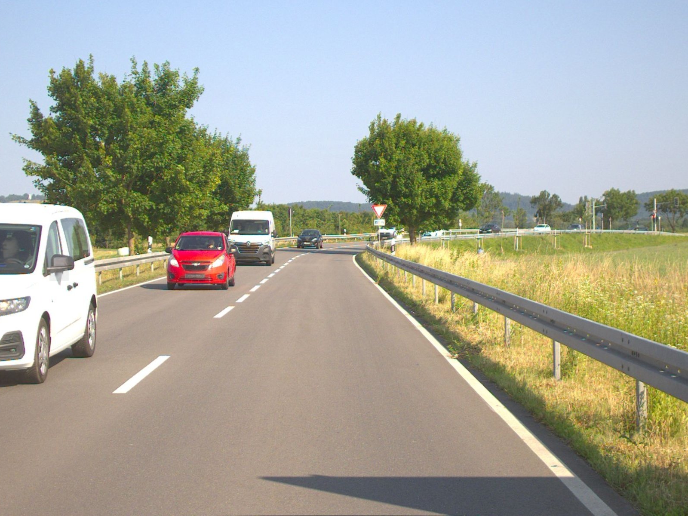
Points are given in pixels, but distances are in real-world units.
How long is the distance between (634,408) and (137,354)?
7.66 metres

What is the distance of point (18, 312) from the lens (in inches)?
577

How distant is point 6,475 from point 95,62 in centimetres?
5912

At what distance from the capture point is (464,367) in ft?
54.7

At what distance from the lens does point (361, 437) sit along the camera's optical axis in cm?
1092

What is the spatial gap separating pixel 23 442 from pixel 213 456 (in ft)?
4.89

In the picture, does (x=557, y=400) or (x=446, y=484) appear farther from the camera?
(x=557, y=400)

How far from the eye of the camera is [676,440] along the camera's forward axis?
1070 centimetres

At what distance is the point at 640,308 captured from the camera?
62.8ft

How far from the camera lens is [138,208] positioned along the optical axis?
68.2 metres

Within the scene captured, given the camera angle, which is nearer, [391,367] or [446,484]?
[446,484]

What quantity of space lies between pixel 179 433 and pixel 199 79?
61651 mm

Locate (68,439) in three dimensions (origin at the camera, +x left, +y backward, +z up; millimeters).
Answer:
(2021, -10796, -1323)

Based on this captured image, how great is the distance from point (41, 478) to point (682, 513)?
3.87m

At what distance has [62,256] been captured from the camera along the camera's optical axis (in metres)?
15.7

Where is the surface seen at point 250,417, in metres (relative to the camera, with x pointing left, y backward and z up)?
(0.77, -12.14, -1.30)

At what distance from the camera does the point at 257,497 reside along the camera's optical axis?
8482mm

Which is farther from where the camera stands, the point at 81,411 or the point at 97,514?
the point at 81,411

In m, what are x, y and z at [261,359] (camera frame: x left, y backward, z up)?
(0.96, -17.20, -1.18)

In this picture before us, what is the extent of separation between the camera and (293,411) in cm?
1241

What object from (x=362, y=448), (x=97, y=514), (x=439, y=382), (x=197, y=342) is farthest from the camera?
(x=197, y=342)

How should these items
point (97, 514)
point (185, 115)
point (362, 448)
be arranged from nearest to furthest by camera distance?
point (97, 514) < point (362, 448) < point (185, 115)

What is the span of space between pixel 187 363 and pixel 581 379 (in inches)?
184
